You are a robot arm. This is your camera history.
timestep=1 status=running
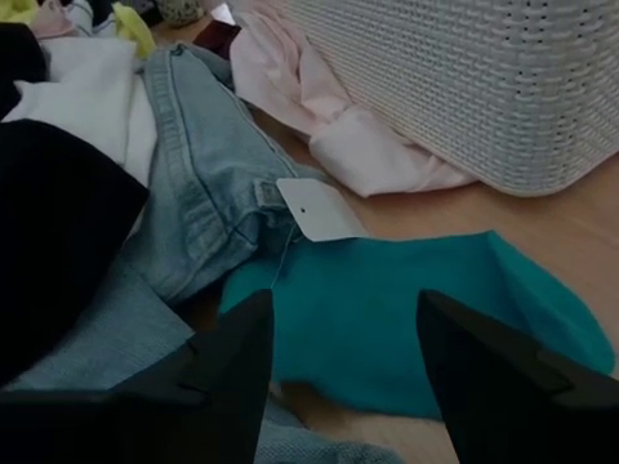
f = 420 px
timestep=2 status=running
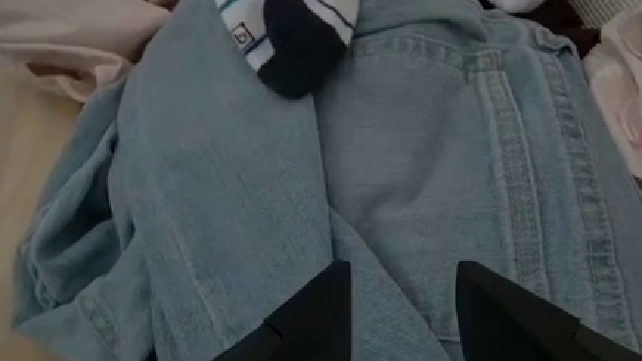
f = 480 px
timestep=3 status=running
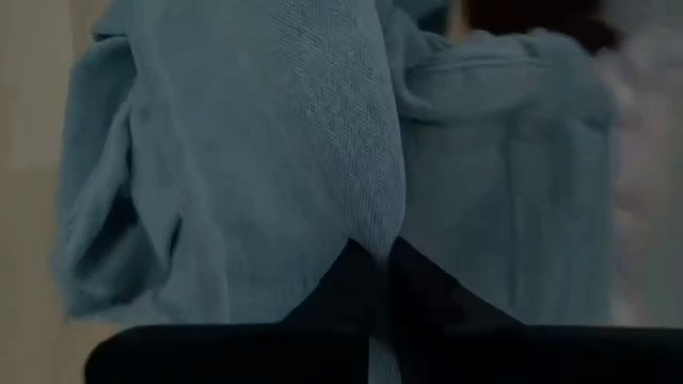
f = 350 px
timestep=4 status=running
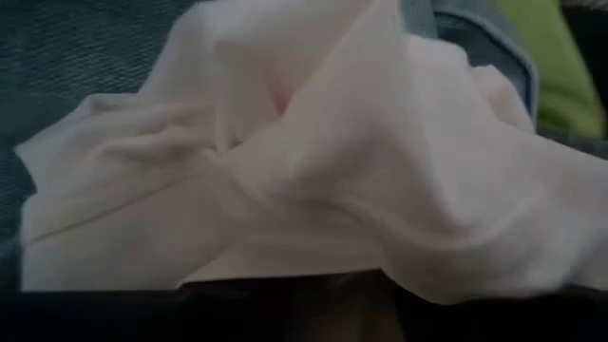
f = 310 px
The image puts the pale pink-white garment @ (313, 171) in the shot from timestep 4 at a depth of 7.1 centimeters.
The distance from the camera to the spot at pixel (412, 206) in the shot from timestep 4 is 6.7 centimeters.
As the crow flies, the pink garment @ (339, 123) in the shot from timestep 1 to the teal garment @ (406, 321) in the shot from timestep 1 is 11.3 centimeters.
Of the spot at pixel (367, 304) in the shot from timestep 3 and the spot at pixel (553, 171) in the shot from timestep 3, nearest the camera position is the spot at pixel (367, 304) in the shot from timestep 3.
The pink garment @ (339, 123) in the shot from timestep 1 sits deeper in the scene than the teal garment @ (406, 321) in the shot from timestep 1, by 5.6 centimeters.
